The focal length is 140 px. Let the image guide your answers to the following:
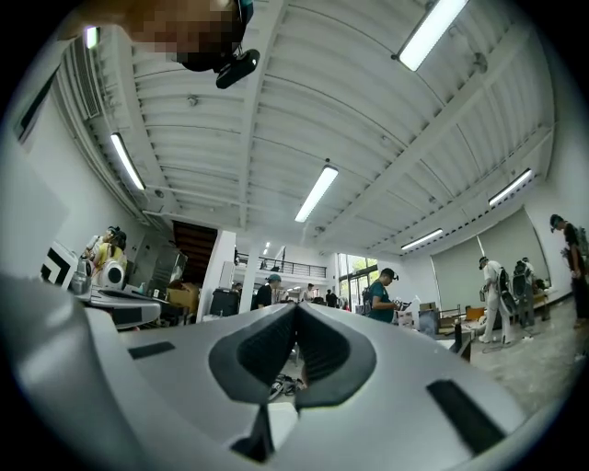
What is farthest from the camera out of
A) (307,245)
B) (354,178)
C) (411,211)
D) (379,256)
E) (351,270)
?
(351,270)

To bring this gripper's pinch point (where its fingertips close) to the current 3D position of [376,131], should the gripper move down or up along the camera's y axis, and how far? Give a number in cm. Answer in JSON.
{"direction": "up", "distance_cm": 129.2}

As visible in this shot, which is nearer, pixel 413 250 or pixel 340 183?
pixel 340 183

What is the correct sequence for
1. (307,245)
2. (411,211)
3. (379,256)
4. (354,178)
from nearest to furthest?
(354,178)
(411,211)
(307,245)
(379,256)

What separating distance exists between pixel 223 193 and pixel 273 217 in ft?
3.83

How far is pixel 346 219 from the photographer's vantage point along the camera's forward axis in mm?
2576

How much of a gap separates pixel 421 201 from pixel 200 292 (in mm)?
5112

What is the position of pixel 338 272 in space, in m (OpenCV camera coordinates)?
(1.686, 1.556, 5.620)

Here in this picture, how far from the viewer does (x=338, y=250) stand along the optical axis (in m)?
3.94

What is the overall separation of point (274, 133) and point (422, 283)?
549.6cm

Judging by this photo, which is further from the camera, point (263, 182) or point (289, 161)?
point (263, 182)

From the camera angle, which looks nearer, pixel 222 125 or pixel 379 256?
pixel 222 125

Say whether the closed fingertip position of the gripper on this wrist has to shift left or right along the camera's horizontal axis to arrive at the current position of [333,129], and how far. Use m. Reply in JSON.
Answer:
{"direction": "right", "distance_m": 0.416}

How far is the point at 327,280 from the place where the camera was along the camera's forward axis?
566.0 centimetres

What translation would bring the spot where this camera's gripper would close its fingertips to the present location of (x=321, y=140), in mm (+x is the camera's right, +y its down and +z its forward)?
(293, -1222, 1380)

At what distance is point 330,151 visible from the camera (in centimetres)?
160.6

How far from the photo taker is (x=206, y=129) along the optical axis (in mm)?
1306

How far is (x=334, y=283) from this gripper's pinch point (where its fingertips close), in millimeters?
5722

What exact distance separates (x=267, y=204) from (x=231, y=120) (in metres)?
1.59

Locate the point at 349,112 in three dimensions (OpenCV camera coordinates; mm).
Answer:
(548, -1326, 1149)

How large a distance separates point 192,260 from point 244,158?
3.67m

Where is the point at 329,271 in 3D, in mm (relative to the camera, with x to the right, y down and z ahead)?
(1356, 1538, 5743)

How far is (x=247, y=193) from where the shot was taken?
7.854 feet

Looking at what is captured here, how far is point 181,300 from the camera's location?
80.93 inches

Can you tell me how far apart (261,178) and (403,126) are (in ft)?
6.86

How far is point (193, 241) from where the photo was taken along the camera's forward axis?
3340mm

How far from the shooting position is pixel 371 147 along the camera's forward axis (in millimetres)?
1482
